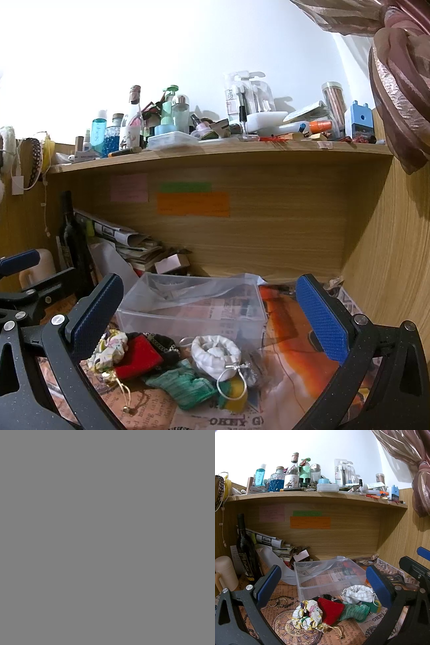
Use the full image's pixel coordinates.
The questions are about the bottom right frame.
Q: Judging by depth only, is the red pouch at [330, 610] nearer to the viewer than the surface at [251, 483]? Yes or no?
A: yes
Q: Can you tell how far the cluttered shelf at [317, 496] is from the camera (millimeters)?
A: 276 mm
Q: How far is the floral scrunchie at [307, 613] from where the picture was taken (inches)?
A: 7.8 in
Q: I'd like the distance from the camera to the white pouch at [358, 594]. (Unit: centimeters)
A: 24.0 cm
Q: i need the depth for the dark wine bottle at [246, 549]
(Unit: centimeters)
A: 26.7 cm
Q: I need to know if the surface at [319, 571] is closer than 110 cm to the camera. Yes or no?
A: yes
